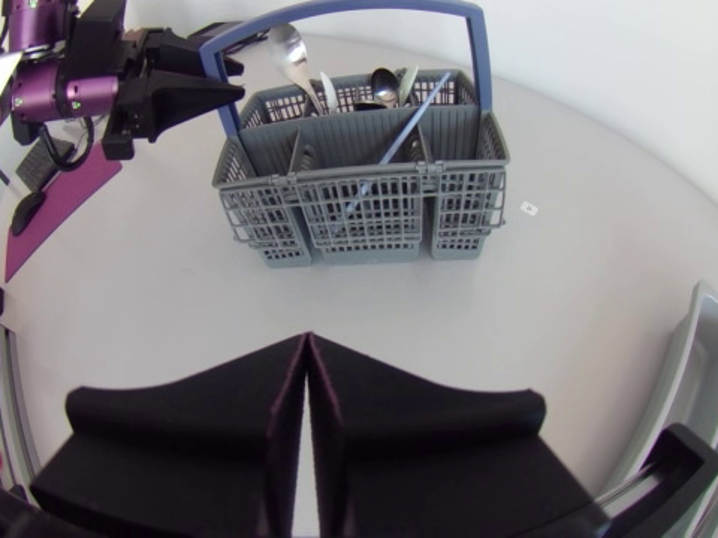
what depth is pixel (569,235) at That's 30.9 cm.
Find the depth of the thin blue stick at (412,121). Maybe 26.6 cm.
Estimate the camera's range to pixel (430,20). The depth is 50.0 cm.
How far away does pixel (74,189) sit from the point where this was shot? 49.9 cm or so.
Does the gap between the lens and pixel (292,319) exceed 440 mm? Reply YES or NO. NO
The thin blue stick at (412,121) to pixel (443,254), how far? Around 12.2 cm, point to point.
